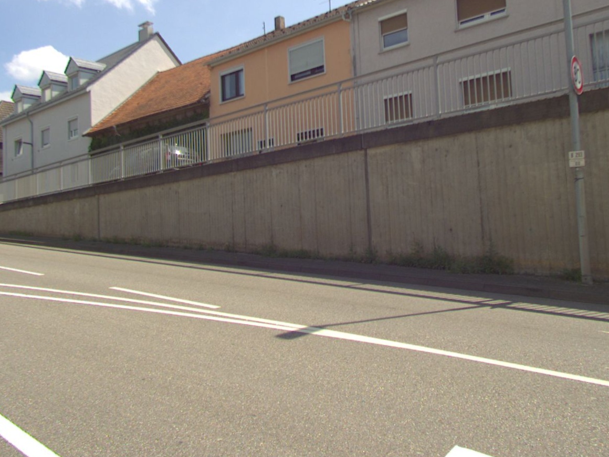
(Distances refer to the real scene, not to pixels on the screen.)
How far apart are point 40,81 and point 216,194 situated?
29.7m

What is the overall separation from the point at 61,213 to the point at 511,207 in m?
18.1

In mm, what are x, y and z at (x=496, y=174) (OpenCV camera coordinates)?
(3473, -944, 9356)

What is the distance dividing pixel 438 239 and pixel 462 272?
88 cm

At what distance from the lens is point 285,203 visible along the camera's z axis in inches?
507

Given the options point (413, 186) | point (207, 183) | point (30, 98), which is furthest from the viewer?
point (30, 98)

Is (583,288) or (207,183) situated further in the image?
(207,183)

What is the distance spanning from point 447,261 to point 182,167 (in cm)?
1147

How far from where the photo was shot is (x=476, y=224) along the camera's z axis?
379 inches

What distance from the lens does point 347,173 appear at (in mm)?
11575

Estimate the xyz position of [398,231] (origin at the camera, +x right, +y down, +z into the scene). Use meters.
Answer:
(1.93, 0.05, 10.77)

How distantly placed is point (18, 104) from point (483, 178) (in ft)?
133

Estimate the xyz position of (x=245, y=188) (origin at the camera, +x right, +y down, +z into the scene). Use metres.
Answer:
(-1.57, -1.04, 13.88)

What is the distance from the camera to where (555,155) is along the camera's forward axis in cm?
865

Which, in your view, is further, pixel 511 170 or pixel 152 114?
pixel 152 114

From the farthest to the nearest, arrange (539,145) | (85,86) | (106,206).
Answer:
(85,86) > (106,206) > (539,145)

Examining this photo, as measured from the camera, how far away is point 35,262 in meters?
14.7

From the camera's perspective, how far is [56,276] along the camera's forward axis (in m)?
11.5

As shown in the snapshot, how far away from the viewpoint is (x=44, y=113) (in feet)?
122

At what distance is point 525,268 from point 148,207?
11959 millimetres

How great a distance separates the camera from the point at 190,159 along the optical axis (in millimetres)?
15381

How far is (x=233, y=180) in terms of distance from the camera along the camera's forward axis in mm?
14152

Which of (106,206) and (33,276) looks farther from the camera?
(106,206)
